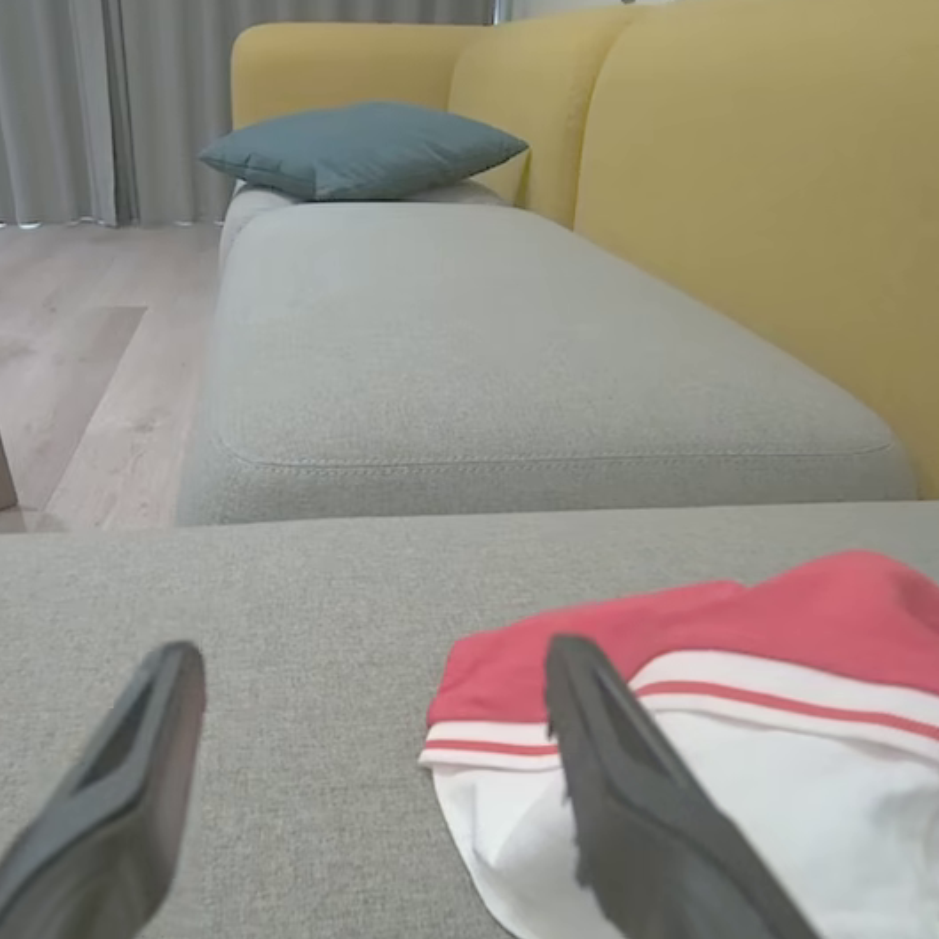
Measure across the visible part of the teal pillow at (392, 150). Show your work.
Actual span: about 64.4 cm
Edge pixels: (203, 150), (520, 150)
Apparent span = 520 - 203 = 317 px
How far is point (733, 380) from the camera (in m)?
0.688
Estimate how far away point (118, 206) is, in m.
3.450
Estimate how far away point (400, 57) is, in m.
2.542
